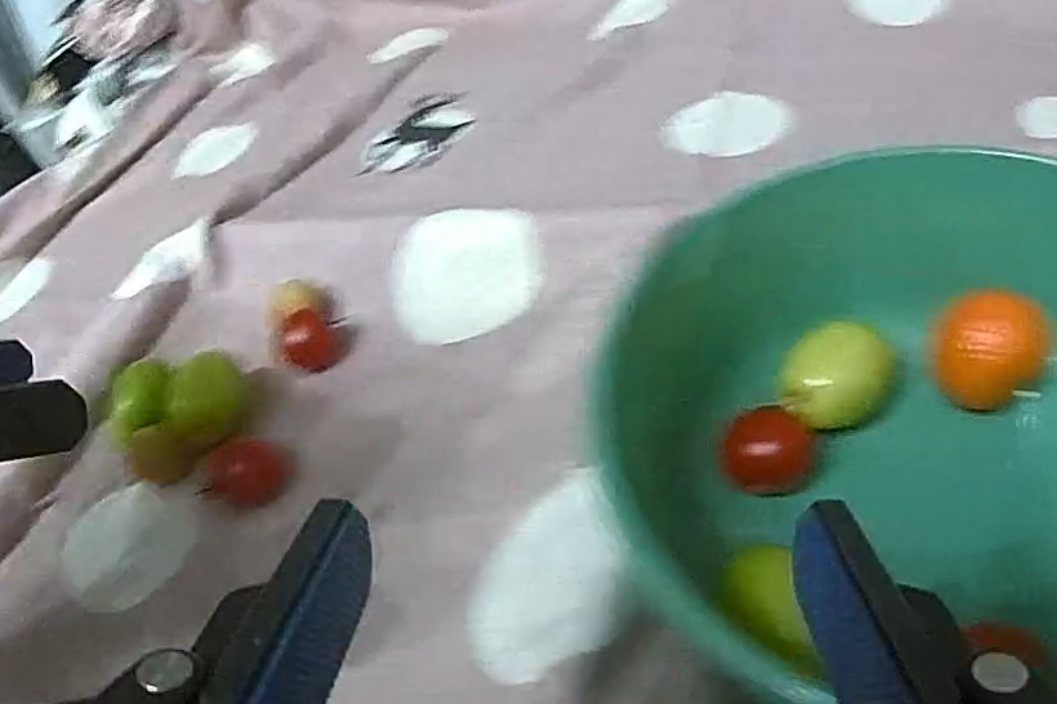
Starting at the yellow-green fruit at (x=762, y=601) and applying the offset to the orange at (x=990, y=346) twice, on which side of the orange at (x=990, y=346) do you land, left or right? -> right
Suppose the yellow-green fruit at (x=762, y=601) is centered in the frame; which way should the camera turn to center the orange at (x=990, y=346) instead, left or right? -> right
